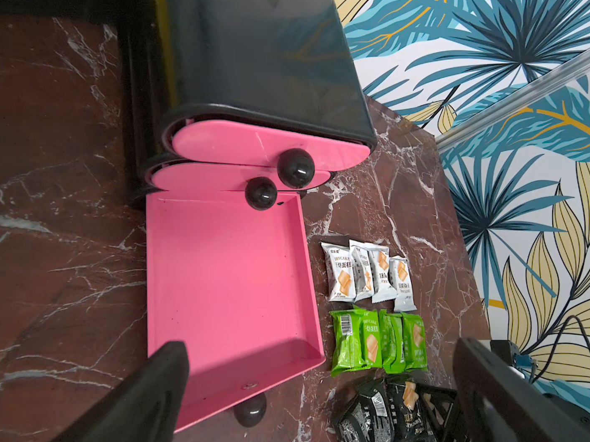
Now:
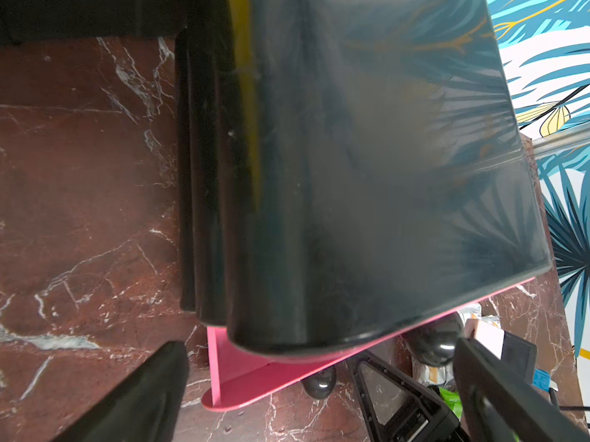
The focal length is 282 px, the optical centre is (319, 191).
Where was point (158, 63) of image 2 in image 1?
[103, 41]
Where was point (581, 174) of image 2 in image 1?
[472, 159]
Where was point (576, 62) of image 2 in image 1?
[444, 66]
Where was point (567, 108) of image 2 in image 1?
[451, 106]
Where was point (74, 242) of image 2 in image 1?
[30, 155]
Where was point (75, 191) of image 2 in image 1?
[31, 119]
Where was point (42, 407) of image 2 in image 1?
out of view
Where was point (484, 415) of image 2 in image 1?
on the gripper
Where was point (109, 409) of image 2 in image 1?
on the gripper
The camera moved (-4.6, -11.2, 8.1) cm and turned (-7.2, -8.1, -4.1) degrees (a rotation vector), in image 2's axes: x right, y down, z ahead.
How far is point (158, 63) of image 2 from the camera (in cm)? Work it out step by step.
Match in image 1: (103, 41)
Lens distortion: small, but non-square pixels can throw off triangulation
Depth ~ 24.6 cm
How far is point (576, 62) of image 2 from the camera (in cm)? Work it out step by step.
Match in image 1: (444, 66)
Lens distortion: small, but non-square pixels can throw off triangulation
Depth ~ 47.3 cm
